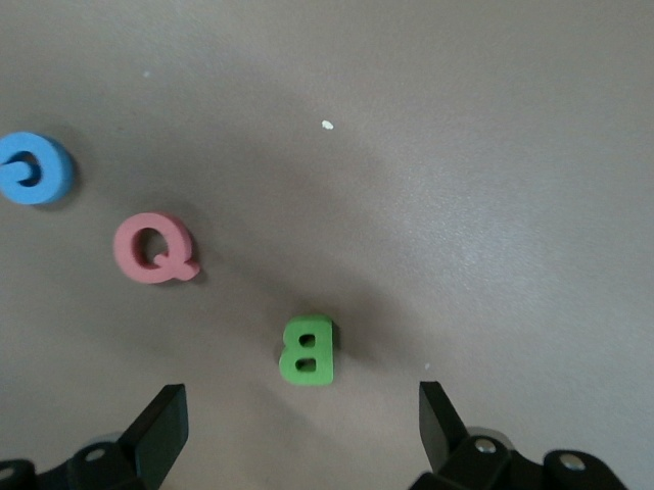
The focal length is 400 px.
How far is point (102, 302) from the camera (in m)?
0.187
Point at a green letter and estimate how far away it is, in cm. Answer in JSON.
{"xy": [308, 356], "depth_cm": 17.9}
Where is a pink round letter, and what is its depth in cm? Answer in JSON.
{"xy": [174, 264], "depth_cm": 17.6}
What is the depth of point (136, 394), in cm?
19.3
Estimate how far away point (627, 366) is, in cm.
18.2
